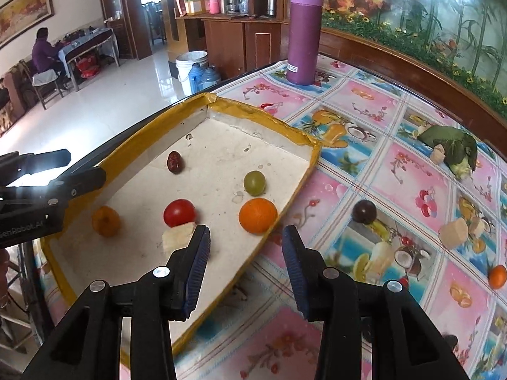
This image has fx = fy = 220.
(1) To decrease the gap between the red round fruit at (x=180, y=212) and the round orange tangerine at (x=258, y=215) by moving only the red round fruit at (x=180, y=212), do I sweep it right or left in the image?
Solution: Right
(2) Right or left: which direction should I push the dark purple round fruit at (x=365, y=210) to close its gap with the photo's centre line?
Solution: Left
(3) If a vertical line is drawn on the image halfway between the round orange tangerine at (x=258, y=215) and the red round fruit at (x=180, y=212), is the red round fruit at (x=180, y=212) to its left or right?
Solution: Left
(4) If the dark purple round fruit at (x=365, y=210) were slid sideways to the farther side edge of the photo, which edge would it reach, right or left?
Solution: Left
